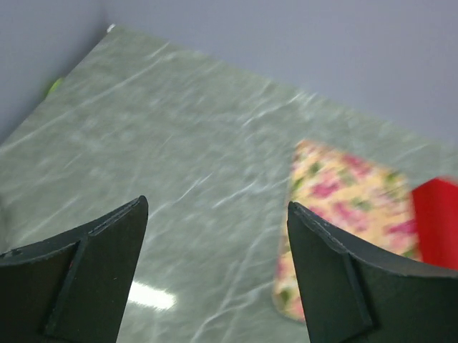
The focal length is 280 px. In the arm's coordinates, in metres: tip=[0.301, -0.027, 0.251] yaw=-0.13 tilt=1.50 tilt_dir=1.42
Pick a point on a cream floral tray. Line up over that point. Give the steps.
Cream floral tray: at (361, 196)
Spot straight below the gripper: (173, 296)
Gap right in the image ≈ 0.301 m
Gap up in the image ≈ 0.177 m
Image right, in the arm's axes = (cos(yaw), sin(yaw)) = (cos(-0.13), sin(-0.13)) = (0.992, -0.130)
Image up, in the arm's axes = (-sin(yaw), cos(yaw)) = (0.130, 0.992)
Move = gap right · image right + gap up · image up = 0.301 · (0.992, -0.130) + 0.177 · (0.130, 0.992) = (0.322, 0.136) m
New position = tip + move = (0.301, -0.027) + (0.322, 0.136) = (0.623, 0.109) m
Distance to move = √(0.322² + 0.136²) = 0.350 m
Lined up before the move (within 0.02 m)? 0.350 ≥ 0.02, so no
